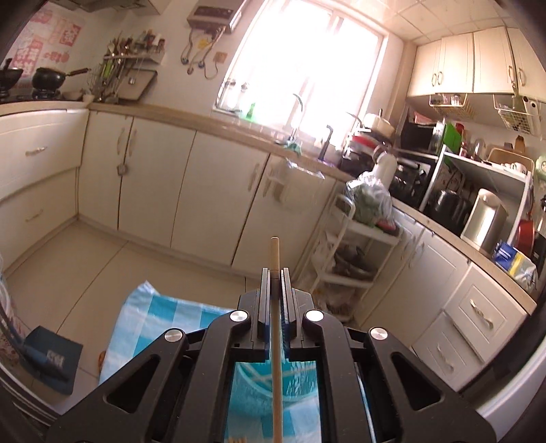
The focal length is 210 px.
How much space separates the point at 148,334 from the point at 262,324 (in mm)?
349

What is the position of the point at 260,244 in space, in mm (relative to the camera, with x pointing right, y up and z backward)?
(-58, -121, -1121)

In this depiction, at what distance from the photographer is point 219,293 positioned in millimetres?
1032

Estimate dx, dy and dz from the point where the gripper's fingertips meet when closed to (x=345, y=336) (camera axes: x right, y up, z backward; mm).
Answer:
(28, -8, 64)

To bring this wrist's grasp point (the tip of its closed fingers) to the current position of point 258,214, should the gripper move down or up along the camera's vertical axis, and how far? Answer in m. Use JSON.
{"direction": "up", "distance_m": 0.070}

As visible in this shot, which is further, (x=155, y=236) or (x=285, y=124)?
(x=285, y=124)

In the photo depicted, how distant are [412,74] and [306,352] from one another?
2.068 m

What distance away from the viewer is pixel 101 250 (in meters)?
0.884

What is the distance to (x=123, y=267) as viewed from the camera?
34.72 inches

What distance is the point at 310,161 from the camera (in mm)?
967

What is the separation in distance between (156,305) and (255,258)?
81.0 centimetres

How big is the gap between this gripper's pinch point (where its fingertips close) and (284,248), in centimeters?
102.3

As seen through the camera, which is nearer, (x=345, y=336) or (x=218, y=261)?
(x=345, y=336)

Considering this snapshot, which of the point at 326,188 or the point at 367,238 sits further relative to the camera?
the point at 367,238

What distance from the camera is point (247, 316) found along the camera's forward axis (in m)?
0.080

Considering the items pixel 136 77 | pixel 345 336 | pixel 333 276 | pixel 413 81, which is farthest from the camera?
pixel 413 81

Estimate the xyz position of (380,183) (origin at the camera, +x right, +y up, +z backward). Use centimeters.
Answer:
(46.2, 16.1, -79.2)

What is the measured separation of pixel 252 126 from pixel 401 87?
129.1cm

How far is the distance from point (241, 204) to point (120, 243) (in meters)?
0.788

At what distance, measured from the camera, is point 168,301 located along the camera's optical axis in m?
0.384

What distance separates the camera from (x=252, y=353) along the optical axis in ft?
0.224

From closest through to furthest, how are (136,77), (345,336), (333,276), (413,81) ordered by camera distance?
(345,336), (333,276), (136,77), (413,81)

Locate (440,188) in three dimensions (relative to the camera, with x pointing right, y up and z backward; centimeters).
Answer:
(101.6, 20.0, -94.7)

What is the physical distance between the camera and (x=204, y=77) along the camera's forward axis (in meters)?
1.182

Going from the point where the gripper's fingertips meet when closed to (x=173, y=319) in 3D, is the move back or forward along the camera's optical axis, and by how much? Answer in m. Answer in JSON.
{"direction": "forward", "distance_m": 0.222}

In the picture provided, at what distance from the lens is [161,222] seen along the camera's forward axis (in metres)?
1.023

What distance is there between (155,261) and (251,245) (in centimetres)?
56.0
